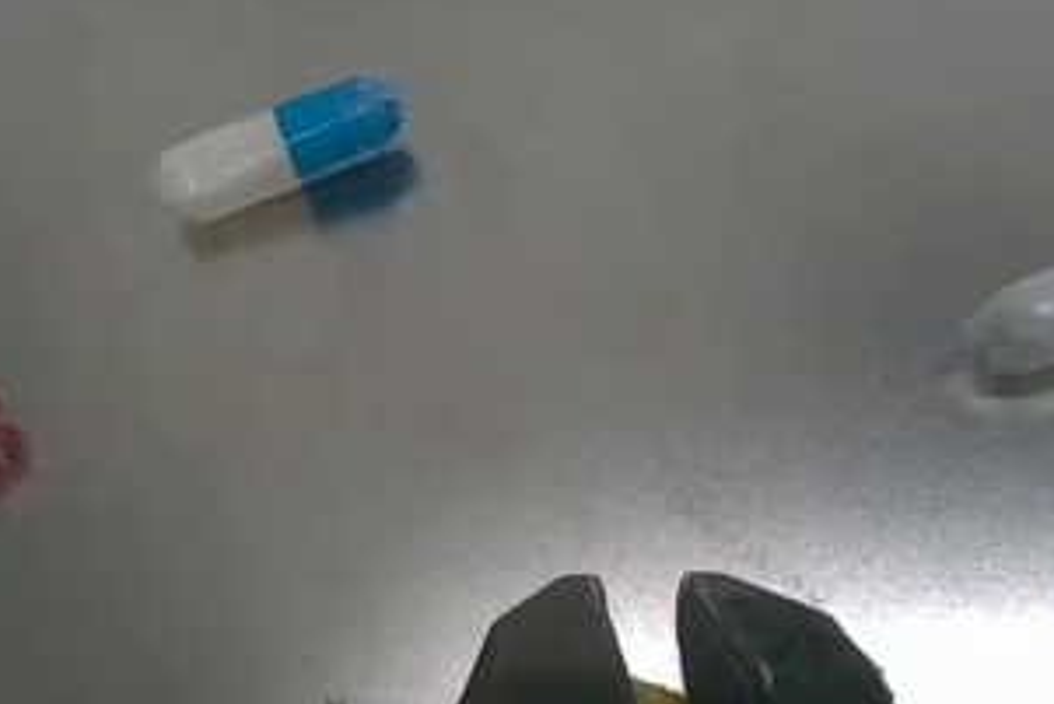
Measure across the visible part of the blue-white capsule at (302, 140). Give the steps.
Real size ≈ 2.4 cm
Endpoints: (161, 194), (401, 103)
Size in pixels = √((401 - 161)² + (194 - 103)²) = 257 px
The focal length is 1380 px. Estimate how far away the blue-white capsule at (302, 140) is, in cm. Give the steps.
Depth = focal length × real size / size in pixels = 1380 × 2.4 / 257 = 12.9 cm
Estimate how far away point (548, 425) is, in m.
0.12
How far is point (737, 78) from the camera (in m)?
0.13
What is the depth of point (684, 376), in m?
0.12
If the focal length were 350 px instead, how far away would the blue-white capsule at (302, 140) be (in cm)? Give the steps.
Depth = focal length × real size / size in pixels = 350 × 2.4 / 257 = 3.3 cm
